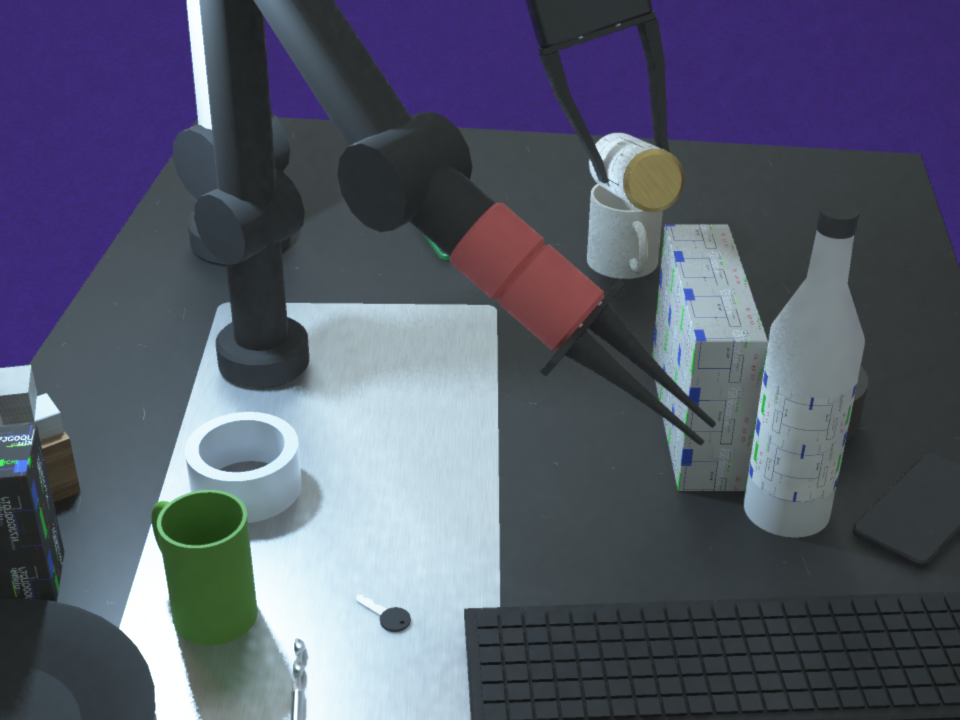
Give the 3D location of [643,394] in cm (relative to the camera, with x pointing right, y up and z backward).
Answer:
(12.3, -2.6, -103.1)

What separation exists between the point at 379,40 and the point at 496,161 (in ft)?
8.080

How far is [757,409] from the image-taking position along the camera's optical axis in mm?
1192

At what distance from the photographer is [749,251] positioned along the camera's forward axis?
1.607 m

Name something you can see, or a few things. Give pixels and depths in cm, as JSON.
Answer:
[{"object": "mug", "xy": [621, 237], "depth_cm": 152.4}]

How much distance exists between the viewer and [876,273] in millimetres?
1567

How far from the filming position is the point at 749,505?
1.209 metres

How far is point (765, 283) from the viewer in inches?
60.91

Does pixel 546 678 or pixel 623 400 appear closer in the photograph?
pixel 546 678

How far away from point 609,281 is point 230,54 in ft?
1.776

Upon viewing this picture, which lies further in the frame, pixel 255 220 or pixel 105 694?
pixel 255 220

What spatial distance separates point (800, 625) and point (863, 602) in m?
0.062

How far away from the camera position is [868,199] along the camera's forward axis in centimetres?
171.8

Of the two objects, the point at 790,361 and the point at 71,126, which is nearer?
the point at 790,361

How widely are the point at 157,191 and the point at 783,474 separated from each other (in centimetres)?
92.0

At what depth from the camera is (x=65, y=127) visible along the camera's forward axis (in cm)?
360.8

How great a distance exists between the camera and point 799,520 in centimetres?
118.3

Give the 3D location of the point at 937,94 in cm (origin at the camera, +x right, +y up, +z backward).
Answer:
(128.1, 74.3, -383.5)
